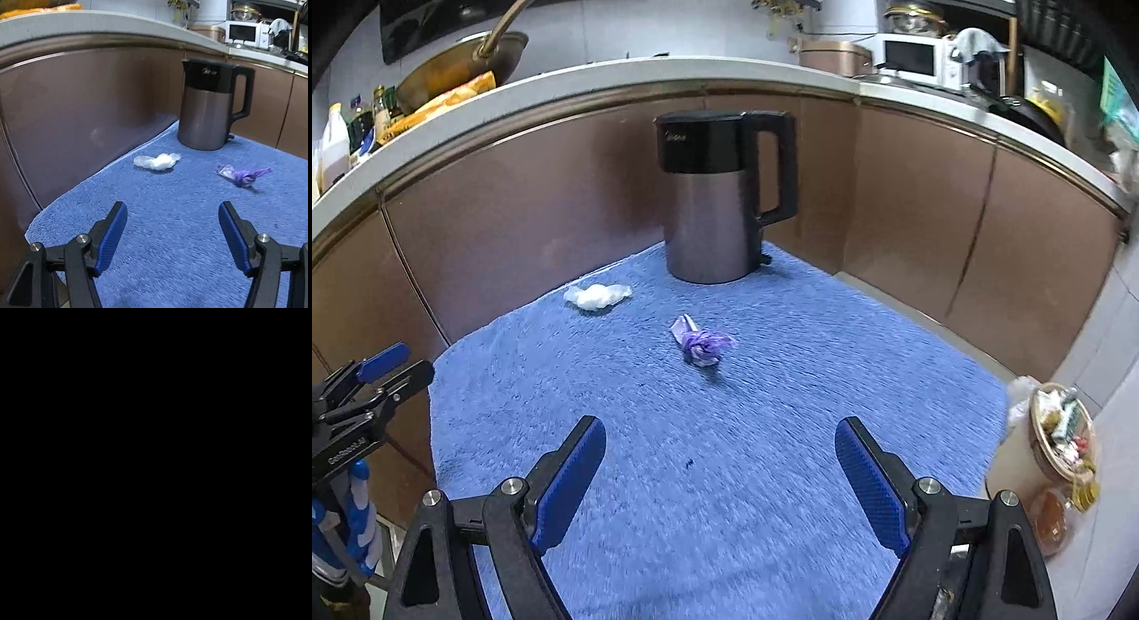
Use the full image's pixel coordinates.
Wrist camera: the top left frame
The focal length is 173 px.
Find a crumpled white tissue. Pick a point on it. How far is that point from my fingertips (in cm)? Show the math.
Where the fingertips would meet: at (173, 202), depth ≈ 13.1 cm
Crumpled white tissue: at (157, 162), depth ≈ 37.0 cm
Forward = object depth - fingertip depth = 37.0 - 13.1 = 23.9 cm
Right of the fingertips ≈ -3.4 cm
Down from the fingertips ≈ -2.6 cm
Distance = sqrt(forward^2 + right^2 + down^2) = sqrt(23.9^2 + (-3.4)^2 + (-2.6)^2) = 24.3 cm
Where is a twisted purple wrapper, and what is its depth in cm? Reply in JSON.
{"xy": [242, 174], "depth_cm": 34.2}
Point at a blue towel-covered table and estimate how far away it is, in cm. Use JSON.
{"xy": [175, 250], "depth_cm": 22.6}
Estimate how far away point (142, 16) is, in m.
0.893
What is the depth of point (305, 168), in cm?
41.1
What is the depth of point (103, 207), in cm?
28.2
